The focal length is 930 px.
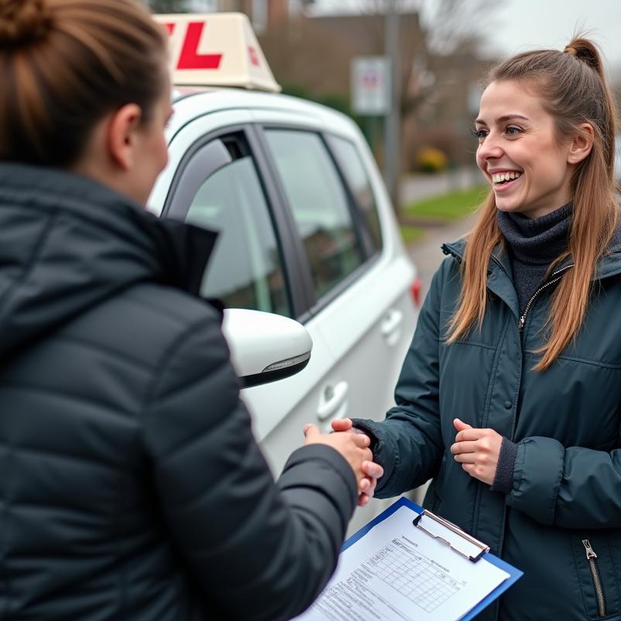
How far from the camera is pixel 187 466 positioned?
1137 mm

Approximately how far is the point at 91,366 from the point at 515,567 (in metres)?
1.06

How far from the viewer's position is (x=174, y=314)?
1.16m

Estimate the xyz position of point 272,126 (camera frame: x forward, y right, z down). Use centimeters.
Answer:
(312, -13, -62)

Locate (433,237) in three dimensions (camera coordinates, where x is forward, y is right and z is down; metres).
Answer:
(15.80, 2.11, -1.24)

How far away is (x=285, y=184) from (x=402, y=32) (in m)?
29.1

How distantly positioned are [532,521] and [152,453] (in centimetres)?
99

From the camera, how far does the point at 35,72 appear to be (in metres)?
1.16

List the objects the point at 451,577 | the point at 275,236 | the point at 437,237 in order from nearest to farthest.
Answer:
the point at 451,577 → the point at 275,236 → the point at 437,237

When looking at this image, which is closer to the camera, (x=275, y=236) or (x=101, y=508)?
(x=101, y=508)

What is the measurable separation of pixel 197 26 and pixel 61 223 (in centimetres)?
225

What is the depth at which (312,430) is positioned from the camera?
1.58 meters

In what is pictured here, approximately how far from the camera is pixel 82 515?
45.3 inches

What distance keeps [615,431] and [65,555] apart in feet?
3.73

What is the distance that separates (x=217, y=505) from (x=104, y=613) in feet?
0.66

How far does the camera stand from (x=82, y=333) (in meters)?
1.15

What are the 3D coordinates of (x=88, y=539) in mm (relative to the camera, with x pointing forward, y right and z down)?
(1156, -276, 283)

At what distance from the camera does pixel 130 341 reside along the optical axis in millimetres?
1137

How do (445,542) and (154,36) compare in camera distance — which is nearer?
(154,36)

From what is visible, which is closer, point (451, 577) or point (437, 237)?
point (451, 577)

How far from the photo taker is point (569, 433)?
183 cm

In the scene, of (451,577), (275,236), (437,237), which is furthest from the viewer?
(437,237)

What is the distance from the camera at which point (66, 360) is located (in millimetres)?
1139
